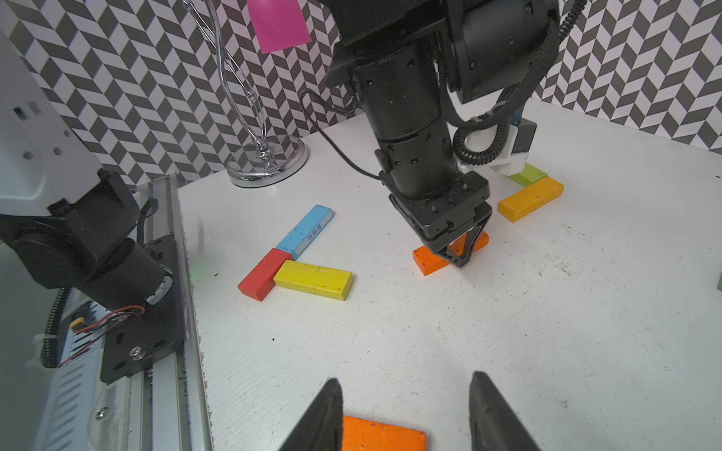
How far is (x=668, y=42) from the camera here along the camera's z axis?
363mm

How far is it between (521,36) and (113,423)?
16.04 inches

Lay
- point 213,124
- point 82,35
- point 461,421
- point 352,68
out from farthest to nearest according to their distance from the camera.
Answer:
point 213,124, point 82,35, point 461,421, point 352,68

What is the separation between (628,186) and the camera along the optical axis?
0.348 m

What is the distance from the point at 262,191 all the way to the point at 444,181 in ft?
1.135

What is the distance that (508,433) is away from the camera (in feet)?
0.206

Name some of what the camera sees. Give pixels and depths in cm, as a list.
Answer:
- longer orange block [382,447]: 19.3 cm

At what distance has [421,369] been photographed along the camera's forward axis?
0.764ft

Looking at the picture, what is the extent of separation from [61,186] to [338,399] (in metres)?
0.292

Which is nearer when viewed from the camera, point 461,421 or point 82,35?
point 461,421

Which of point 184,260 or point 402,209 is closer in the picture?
point 402,209

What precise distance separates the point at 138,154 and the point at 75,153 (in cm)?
31.5

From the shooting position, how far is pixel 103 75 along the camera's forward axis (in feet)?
1.519

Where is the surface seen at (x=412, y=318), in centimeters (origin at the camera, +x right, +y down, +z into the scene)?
(5.3, 8.6, 26.7)

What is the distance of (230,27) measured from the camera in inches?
19.73

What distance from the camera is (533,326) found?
24.0 cm

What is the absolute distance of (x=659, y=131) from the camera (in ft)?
1.310

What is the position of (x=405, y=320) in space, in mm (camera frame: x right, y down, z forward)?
(45, 88, 266)
